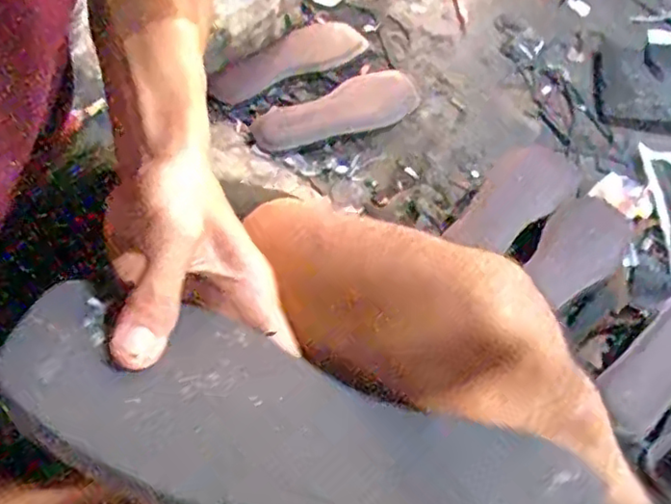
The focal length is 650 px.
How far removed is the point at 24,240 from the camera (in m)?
0.374

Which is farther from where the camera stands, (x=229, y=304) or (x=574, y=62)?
(x=574, y=62)

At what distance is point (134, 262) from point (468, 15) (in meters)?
0.904

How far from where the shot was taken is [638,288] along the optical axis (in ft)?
2.598

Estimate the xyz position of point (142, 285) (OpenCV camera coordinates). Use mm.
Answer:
(-81, 14, 272)

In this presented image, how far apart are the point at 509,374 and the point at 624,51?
981 mm

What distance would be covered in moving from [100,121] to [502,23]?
857mm

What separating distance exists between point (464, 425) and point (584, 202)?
0.642m

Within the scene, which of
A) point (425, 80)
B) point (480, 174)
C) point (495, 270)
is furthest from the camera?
point (425, 80)

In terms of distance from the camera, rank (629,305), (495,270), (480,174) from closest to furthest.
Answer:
(495,270) → (629,305) → (480,174)

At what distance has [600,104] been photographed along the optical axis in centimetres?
100.6

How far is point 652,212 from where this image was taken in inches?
34.27

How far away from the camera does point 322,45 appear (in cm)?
97.2

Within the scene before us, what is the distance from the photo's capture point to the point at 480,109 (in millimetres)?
975

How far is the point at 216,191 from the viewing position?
12.60 inches

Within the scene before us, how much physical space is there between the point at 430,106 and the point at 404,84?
0.052 meters

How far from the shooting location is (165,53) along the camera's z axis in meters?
0.368

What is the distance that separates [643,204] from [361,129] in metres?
0.403

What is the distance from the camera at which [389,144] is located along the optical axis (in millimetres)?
910

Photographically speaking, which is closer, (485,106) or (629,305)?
(629,305)

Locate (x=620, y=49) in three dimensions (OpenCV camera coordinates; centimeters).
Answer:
(48.3, -34.3, 109.4)

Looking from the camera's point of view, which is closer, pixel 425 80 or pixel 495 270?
pixel 495 270

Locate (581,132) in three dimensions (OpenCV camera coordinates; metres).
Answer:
(0.369, -0.179, 0.967)
